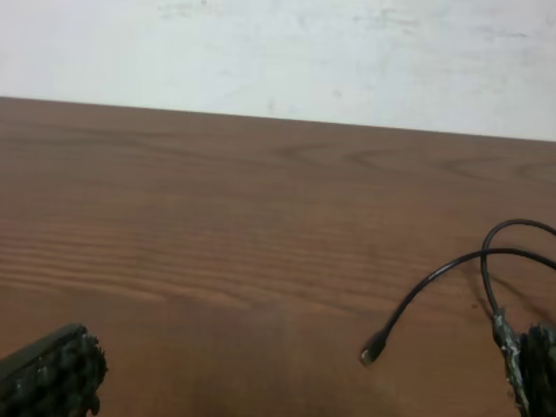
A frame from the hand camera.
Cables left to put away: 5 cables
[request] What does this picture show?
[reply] It shows a black cable on a brown wood-grain surface, with the dark fingers of a gripper at the lower corners.
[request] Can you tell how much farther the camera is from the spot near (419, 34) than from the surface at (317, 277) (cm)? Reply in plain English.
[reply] Behind the surface at (317, 277), at a greater camera distance, sits the spot near (419, 34), by 17.9 cm.
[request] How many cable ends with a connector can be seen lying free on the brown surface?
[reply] Just one
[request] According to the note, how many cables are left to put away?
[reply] There are 5 cables left to put away.
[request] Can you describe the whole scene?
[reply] A brown wood-grain surface fills most of the view, with a pale, slightly marked area beyond its far edge. A thin black cable curves in from the right, and its connector end rests on the wood. Dark, textured gripper fingers show at the lower left and lower right corners.
